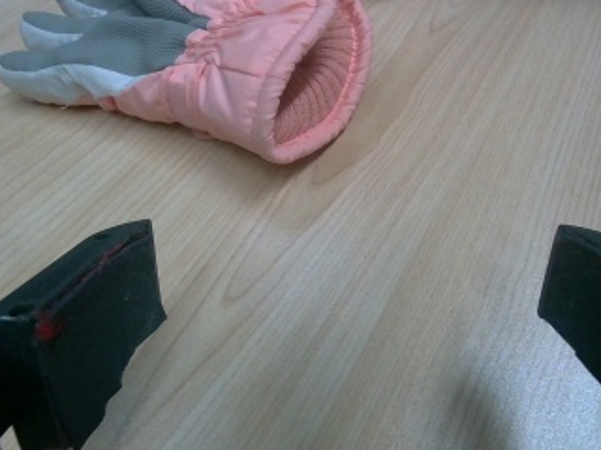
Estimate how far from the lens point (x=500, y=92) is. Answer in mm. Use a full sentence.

The estimated depth of point (x=500, y=92) from the camera is 187 millimeters.

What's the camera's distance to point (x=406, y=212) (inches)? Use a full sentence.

The range from the camera to point (x=406, y=212) is 5.9 inches.

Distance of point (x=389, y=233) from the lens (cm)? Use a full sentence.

Looking through the camera, point (x=389, y=233) is about 14.7 centimeters away.

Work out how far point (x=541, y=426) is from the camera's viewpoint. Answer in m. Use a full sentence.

Looking through the camera, point (x=541, y=426) is about 0.104 meters away.

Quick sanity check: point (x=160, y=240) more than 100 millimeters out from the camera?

yep

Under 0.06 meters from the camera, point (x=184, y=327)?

nope

